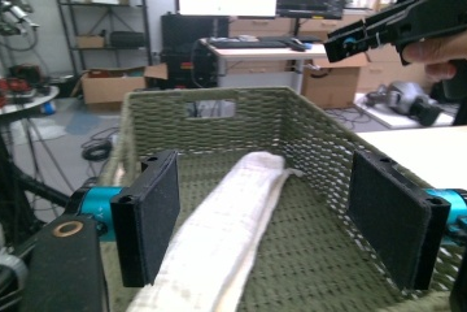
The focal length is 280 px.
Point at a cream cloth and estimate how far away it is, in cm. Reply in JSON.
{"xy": [212, 251], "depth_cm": 28.2}
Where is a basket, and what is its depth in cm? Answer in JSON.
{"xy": [318, 271], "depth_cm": 28.6}
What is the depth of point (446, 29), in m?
0.243
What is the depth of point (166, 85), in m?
2.563
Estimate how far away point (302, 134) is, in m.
0.421
